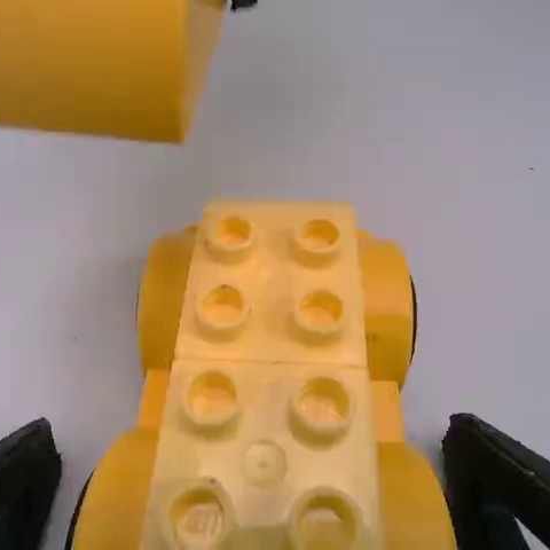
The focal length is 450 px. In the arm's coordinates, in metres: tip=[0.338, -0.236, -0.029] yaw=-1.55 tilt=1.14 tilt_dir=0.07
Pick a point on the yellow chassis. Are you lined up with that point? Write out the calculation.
Yellow chassis: pixel (268, 395)
Where the gripper would land if lowered vertically: (251, 441)
Offset right in the picture ≈ 0.006 m
Offset up in the picture ≈ -0.004 m
Picture right, in the arm's axes = (cos(yaw), sin(yaw)) = (cos(-1.55), sin(-1.55)) = (0.021, -1.000)
Picture up, in the arm's axes = (-sin(yaw), cos(yaw)) = (1.000, 0.021)
Move = offset right × picture right + offset up × picture up = 0.006 × (0.021, -1.000) + (-0.004) × (1.000, 0.021) = (-0.004, -0.006) m
New position = tip + move = (0.338, -0.236) + (-0.004, -0.006) = (0.334, -0.242) m
Distance to move = √((-0.004)² + (-0.006)²) = 0.007 m
Lined up (within 0.02 m)? 0.007 < 0.02, so yes
